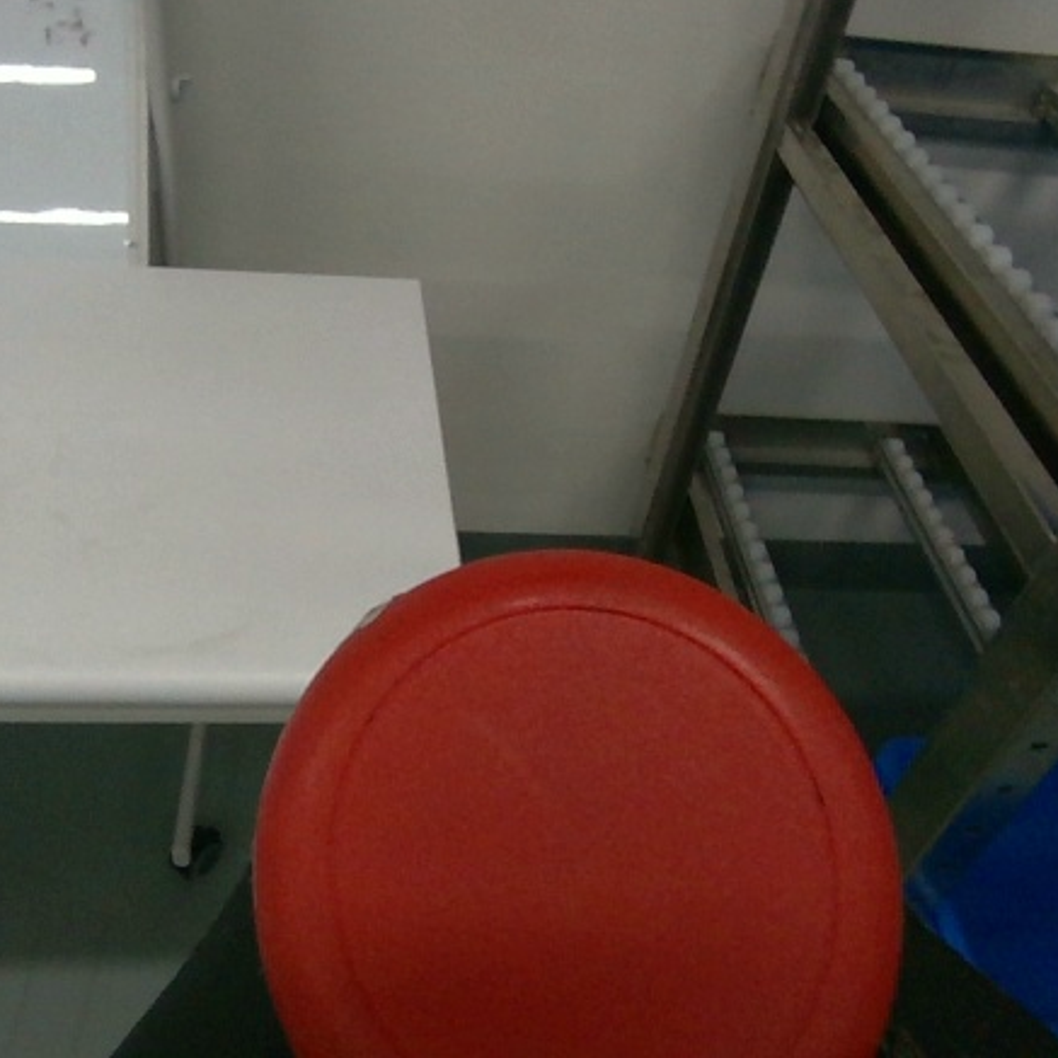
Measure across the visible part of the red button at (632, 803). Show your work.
Actual size ≈ 4.2 cm
Endpoints: (260, 803), (884, 803)
Size in the image = 884 − 260 = 624 px
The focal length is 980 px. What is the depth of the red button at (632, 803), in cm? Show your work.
Distance from the camera = focal length × actual size ÷ size in the image = 980 × 4.2 ÷ 624 = 6.6 cm
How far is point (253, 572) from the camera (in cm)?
58.7
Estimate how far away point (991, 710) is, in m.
0.666
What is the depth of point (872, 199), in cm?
93.1
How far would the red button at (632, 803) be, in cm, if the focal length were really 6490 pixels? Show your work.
Distance from the camera = focal length × actual size ÷ size in the image = 6490 × 4.2 ÷ 624 = 43.7 cm
